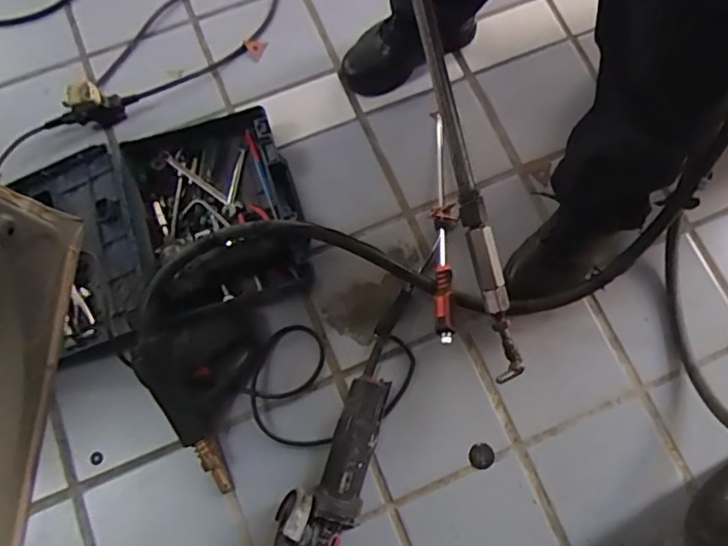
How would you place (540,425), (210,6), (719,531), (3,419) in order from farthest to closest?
1. (210,6)
2. (540,425)
3. (719,531)
4. (3,419)

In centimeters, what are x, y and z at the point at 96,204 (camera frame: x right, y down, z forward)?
(-44.1, -11.1, 96.7)

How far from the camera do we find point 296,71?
1090 millimetres

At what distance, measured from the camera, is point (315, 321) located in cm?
91.7

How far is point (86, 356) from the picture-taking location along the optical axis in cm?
89.9

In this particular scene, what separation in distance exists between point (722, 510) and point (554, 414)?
0.897 ft

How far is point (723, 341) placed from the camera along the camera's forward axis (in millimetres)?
851

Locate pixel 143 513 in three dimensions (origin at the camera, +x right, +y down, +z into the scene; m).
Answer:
(-0.332, 0.367, 0.854)

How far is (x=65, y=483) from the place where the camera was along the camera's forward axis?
87.8 centimetres

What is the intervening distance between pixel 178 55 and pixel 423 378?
77.7 cm

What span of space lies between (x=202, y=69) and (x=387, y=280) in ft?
1.83

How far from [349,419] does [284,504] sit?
5.94 inches

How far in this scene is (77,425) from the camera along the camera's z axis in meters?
0.89

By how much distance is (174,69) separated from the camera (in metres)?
1.12

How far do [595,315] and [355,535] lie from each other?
50.9 centimetres

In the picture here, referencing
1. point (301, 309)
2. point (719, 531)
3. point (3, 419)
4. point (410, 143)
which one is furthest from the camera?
point (410, 143)

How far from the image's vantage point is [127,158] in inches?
39.06

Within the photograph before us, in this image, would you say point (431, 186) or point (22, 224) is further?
point (431, 186)

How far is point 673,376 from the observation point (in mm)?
837

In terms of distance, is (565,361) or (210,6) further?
(210,6)

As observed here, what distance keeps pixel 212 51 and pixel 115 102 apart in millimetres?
204

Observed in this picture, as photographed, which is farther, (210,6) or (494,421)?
(210,6)

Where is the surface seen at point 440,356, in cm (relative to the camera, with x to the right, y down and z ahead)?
(12.4, 13.5, 87.2)
